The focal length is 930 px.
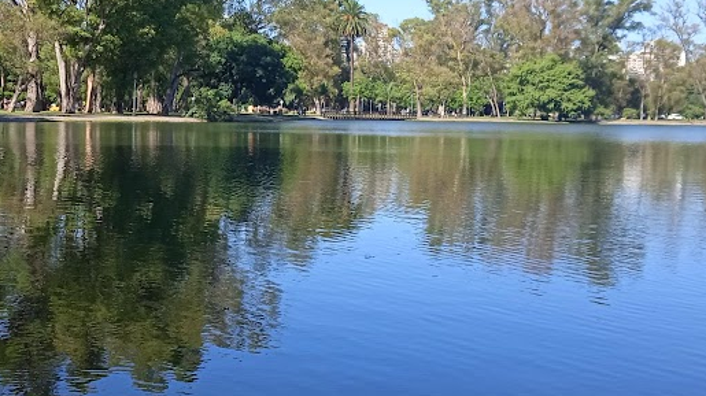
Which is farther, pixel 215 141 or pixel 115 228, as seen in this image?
pixel 215 141

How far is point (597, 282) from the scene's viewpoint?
1441cm

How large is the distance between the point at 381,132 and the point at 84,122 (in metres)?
23.5

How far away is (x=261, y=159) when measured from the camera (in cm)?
3640

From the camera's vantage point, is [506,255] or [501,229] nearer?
[506,255]

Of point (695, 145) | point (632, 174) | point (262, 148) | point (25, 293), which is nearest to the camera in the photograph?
point (25, 293)

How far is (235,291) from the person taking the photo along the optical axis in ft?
40.0

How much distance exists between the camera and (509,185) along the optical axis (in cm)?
2908

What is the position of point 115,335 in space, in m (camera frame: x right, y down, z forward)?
(-2.47, 1.43, 9.55)

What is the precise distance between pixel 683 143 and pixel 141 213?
59538mm

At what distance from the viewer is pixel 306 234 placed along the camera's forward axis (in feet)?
57.4

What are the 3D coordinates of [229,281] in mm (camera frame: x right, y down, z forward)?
(-1705, 1151, 12758)

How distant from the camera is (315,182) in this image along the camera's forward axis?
27.8 meters

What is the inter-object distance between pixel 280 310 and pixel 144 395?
11.9 ft

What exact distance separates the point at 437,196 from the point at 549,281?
11086 mm

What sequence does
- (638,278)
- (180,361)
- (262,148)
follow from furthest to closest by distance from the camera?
1. (262,148)
2. (638,278)
3. (180,361)

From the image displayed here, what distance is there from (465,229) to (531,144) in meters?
41.4

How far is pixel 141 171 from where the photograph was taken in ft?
92.7

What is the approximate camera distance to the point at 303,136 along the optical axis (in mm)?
61209

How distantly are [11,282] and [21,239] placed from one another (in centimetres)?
346

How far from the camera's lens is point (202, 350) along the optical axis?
30.9 feet

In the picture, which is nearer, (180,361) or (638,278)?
(180,361)

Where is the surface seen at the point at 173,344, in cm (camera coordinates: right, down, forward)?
(-184, 150, 946)
